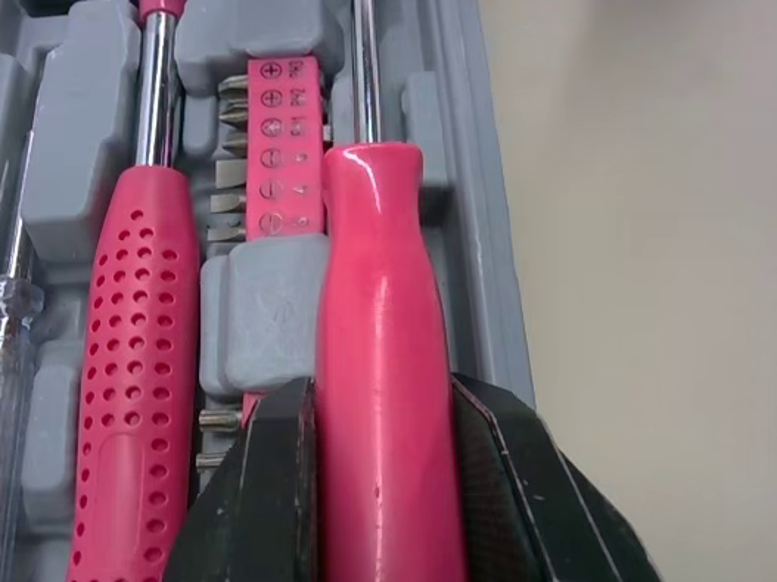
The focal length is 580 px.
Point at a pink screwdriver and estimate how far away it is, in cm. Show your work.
Location: (382, 292)
Endpoints: (318, 354), (446, 351)
Size in pixels = sqrt((446 - 318)^2 + (354 - 351)^2) = 128 px
Physical size: about 1.9 cm
Depth = focal length * physical size / size in pixels = 580 * 1.9 / 128 = 8.6 cm
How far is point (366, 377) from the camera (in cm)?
8.1
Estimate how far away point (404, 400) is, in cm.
7.9
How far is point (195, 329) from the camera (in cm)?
11.2
